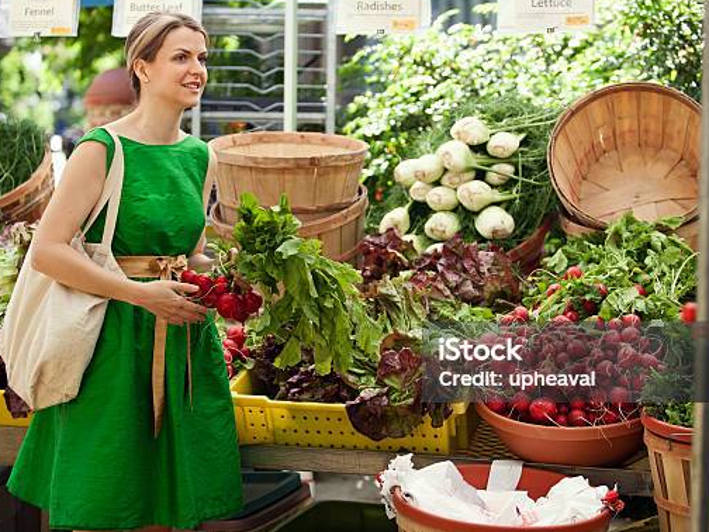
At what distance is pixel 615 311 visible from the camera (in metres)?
3.62

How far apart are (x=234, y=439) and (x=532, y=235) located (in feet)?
6.11

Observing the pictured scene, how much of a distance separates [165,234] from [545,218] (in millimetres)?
2143

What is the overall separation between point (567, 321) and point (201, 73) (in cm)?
124

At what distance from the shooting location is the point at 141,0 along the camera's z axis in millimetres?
4533

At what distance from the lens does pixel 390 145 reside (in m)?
5.73

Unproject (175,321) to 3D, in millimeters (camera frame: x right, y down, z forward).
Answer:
(-451, 140, 3084)

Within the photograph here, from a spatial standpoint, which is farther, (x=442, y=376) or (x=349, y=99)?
(x=349, y=99)

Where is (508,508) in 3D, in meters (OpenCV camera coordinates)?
(0.38, 0.60, 3.06)

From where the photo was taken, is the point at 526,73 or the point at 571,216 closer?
the point at 571,216

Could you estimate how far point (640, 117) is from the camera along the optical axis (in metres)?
4.82

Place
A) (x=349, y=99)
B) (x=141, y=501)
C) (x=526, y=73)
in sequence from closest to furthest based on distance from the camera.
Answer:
(x=141, y=501)
(x=526, y=73)
(x=349, y=99)

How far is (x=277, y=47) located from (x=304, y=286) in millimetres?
3720

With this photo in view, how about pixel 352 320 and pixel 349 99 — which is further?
pixel 349 99

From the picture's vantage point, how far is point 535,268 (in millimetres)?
4787

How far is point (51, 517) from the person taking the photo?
3.08 meters

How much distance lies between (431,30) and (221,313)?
11.5 ft

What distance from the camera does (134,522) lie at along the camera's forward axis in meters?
3.12

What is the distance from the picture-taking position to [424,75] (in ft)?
19.7

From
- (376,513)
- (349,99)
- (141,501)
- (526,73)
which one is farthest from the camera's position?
(349,99)

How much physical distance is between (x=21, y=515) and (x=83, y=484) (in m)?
1.25

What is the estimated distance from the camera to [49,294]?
3.06 meters

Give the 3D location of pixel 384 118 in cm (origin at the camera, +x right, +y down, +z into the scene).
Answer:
(14, -70, 582)
